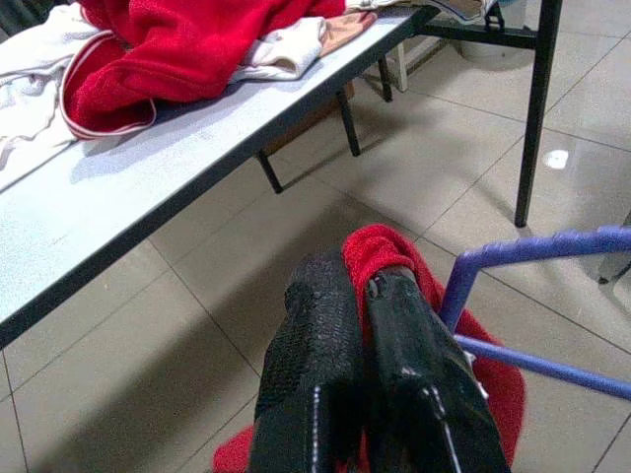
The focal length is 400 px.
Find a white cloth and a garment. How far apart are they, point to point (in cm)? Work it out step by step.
White cloth: at (279, 56), depth ≈ 31.8 cm
Garment: at (182, 56), depth ≈ 30.8 cm
Gap in the image plane ≈ 7.4 cm
Depth gap = 31.8 - 30.8 = 1.0 cm
Distance = √(gap in the image plane² + depth gap²) = √(7.4² + 1.0²) = 7.5 cm
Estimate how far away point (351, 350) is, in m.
0.061
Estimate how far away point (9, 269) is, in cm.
26.2
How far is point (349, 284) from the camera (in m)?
0.073
